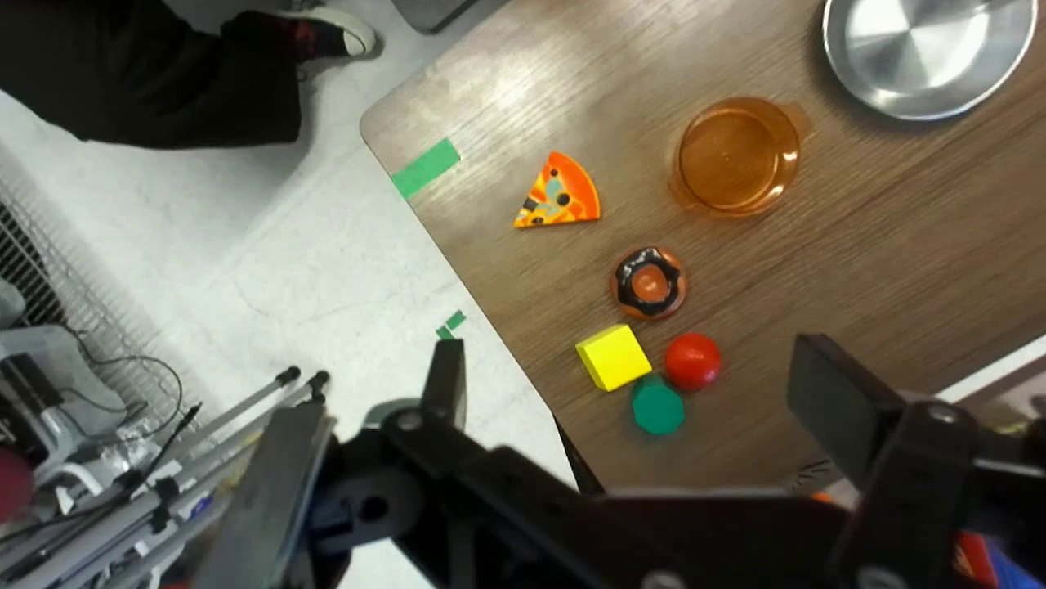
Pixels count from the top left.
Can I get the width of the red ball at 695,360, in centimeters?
~4.2 centimeters
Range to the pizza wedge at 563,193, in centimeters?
~47.5 centimeters
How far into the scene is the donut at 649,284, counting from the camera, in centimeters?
~46.3 centimeters
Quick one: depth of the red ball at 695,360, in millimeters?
~455 millimeters
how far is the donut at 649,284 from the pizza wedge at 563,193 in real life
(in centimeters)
~9.8 centimeters
